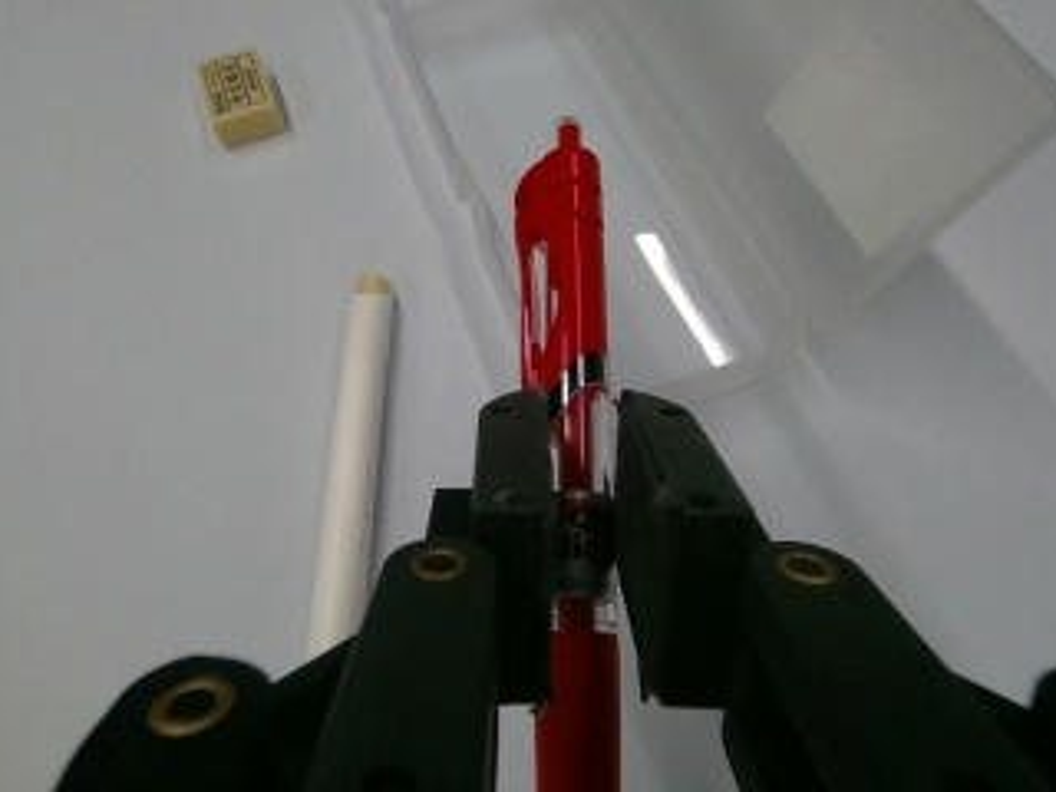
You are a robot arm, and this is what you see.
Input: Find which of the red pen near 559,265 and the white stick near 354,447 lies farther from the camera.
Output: the white stick
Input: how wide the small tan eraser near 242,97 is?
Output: ~0.9 inches
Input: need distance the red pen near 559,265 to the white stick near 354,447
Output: ~4.1 inches
